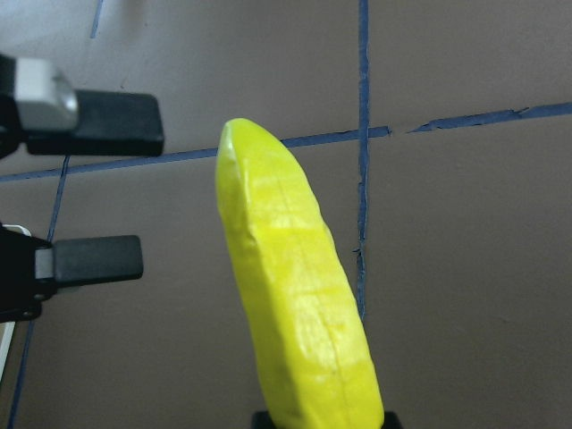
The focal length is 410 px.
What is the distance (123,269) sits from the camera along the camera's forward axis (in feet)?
0.739

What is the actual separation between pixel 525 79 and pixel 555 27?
5.3 centimetres

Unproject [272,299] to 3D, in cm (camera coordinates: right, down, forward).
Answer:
(-0.5, 2.6, 12.5)

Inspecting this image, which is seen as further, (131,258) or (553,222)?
(553,222)

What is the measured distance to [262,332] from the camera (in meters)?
0.128

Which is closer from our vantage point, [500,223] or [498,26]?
[500,223]

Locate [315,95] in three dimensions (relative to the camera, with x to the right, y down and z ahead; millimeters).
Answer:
(28, -120, 421)

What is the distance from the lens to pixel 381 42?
0.408m

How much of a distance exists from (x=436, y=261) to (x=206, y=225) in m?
0.229

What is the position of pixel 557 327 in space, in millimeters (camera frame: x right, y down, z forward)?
(191, 81, 291)

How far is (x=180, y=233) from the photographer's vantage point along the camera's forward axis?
1.454ft

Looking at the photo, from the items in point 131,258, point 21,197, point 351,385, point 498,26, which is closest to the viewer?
point 351,385

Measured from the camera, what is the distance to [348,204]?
0.377 metres

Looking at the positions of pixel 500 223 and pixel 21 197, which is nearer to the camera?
pixel 500 223

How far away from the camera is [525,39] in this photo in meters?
0.352

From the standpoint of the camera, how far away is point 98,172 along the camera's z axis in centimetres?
51.8

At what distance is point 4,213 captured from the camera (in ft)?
1.878

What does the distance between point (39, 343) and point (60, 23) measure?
18.87 inches

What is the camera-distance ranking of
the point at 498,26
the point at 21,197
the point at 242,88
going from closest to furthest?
the point at 498,26 → the point at 242,88 → the point at 21,197

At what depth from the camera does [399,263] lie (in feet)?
1.134

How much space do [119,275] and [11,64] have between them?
12.1 cm

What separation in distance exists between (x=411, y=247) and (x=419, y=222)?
0.022m

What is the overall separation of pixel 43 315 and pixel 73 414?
0.123 meters
